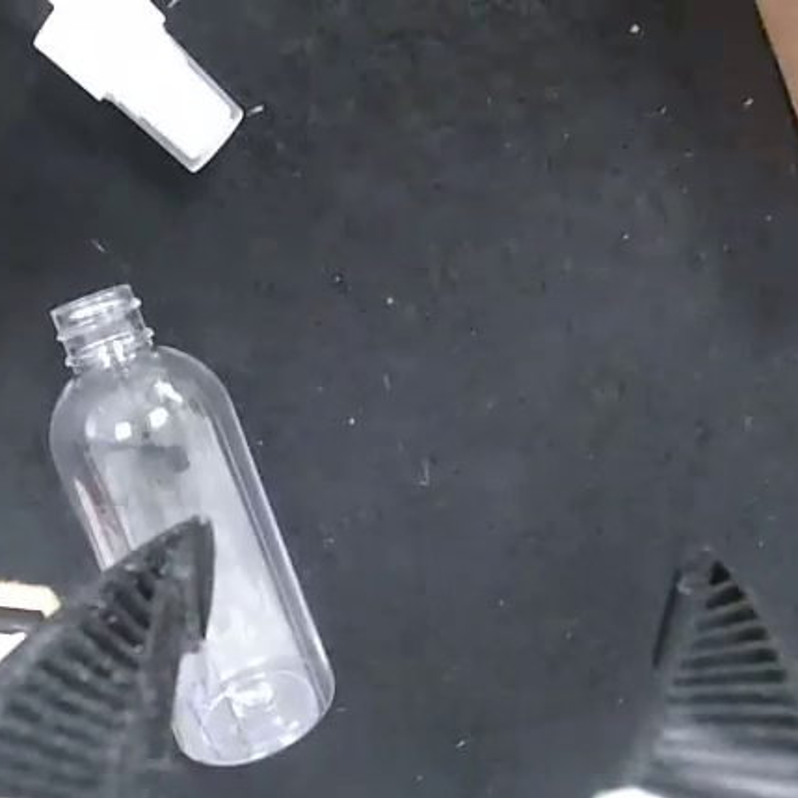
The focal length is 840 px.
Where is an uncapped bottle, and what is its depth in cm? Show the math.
Location: (157, 438)
Edge pixels: (88, 296), (271, 754)
Apparent span = √((271 − 88)² + (754 − 296)²) = 493 px
Actual span ≈ 11.4 cm
Depth = focal length × actual span / apparent span = 840 × 11.4 / 493 = 19.4 cm
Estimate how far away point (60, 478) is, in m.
0.19
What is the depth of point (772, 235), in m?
0.22
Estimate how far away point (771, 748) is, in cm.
8.5
